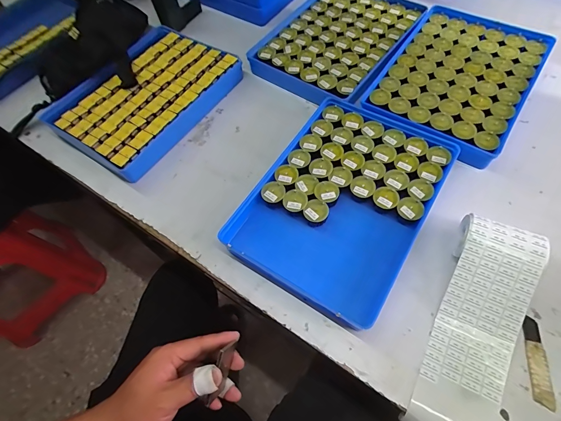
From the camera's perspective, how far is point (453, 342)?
15.65 inches

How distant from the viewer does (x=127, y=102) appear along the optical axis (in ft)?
1.98

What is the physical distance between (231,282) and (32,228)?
128.5cm

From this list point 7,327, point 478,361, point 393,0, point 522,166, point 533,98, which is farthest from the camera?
point 7,327

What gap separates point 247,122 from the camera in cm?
60.5

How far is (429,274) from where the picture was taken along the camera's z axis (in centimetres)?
44.5

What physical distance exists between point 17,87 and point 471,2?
1.02 metres

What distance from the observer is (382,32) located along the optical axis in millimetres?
649

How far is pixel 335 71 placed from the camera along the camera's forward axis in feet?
2.00

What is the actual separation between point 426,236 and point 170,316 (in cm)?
51.3

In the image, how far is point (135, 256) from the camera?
1359 mm

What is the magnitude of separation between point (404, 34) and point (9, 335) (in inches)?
59.29

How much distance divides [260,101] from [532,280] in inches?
19.75

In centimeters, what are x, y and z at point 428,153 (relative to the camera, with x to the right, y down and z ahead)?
(22.7, -8.8, 50.4)

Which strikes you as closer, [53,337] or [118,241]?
[53,337]

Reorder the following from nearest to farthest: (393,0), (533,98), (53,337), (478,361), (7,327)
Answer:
(478,361)
(533,98)
(393,0)
(7,327)
(53,337)

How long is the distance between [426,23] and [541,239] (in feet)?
1.57

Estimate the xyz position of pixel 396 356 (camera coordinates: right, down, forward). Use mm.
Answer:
(140, 176, 395)

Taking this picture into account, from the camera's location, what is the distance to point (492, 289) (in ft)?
1.31

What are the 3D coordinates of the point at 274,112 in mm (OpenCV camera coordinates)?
(-11, -181, 605)

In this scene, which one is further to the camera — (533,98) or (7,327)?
(7,327)

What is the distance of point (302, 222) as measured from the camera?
477mm

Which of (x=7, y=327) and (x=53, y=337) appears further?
(x=53, y=337)
